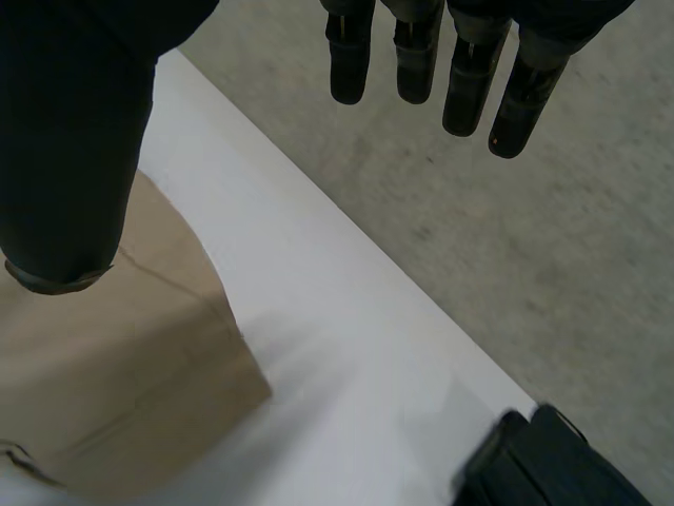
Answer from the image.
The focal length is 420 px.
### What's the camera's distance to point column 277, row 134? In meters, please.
0.791 m from the camera.

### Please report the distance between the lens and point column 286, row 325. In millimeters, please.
370 mm, roughly.

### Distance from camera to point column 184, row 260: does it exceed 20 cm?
Yes

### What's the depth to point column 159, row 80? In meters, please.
Close to 0.633 m.

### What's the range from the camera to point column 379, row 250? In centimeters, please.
It's 72.2 cm away.

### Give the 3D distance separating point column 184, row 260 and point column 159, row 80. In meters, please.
roughly 0.483 m

